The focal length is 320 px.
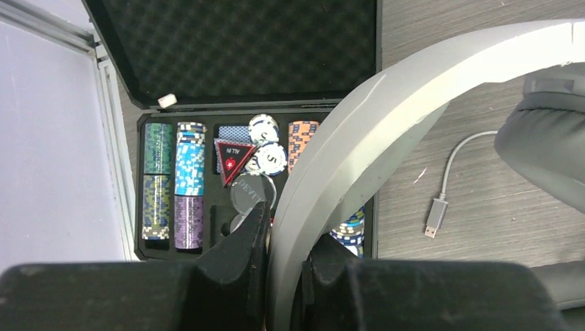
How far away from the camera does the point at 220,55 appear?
1.275 feet

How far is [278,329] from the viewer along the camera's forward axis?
9.0cm

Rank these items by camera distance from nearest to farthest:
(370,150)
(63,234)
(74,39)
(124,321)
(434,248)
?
(124,321) < (370,150) < (434,248) < (63,234) < (74,39)

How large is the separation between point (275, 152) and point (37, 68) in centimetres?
40.7

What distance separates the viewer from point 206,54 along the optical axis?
1.289 feet

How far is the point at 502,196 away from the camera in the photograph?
37.6 cm

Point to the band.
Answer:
[351, 147]

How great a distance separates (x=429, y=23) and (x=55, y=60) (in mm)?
573

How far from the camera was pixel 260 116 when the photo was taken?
395 millimetres

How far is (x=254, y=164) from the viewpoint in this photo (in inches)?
15.87

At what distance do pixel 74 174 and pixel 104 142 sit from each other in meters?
0.09

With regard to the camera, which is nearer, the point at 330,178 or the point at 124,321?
the point at 124,321

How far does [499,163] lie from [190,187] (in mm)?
378

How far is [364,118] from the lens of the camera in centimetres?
8.2

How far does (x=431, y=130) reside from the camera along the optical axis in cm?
39.8

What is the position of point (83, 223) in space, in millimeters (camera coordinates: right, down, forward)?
(-335, 93, 500)

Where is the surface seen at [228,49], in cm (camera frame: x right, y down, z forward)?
(-7.7, -13.9, 38.1)

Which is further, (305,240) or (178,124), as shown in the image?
(178,124)
